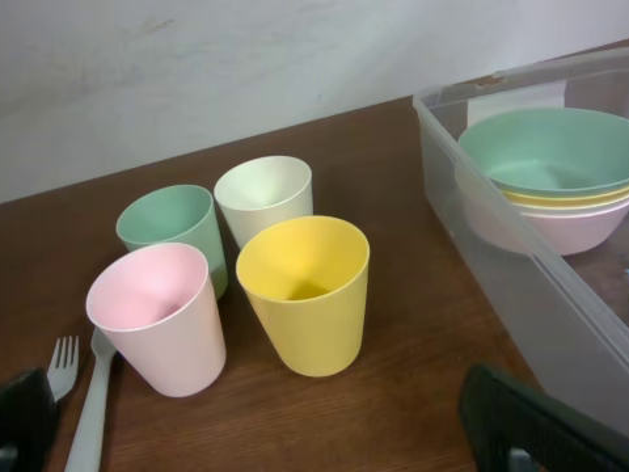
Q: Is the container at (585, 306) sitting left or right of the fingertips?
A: right
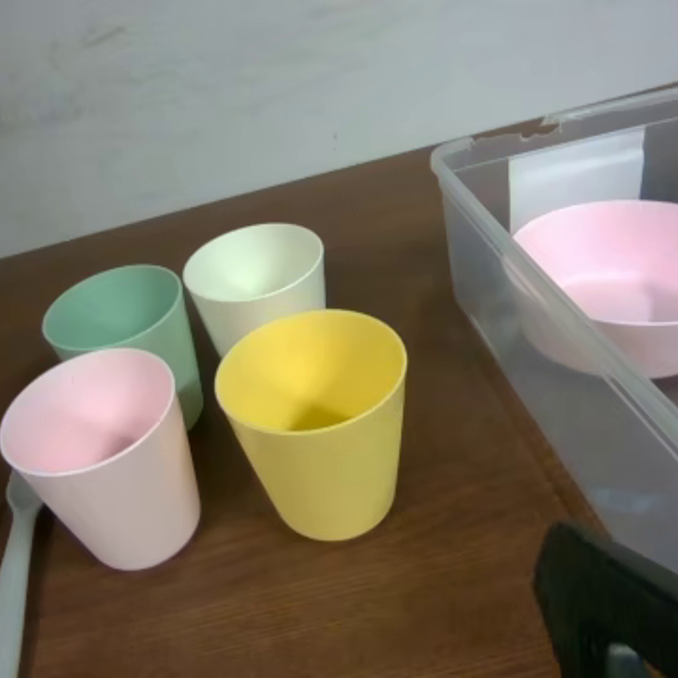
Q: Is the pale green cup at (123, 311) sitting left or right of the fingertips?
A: left
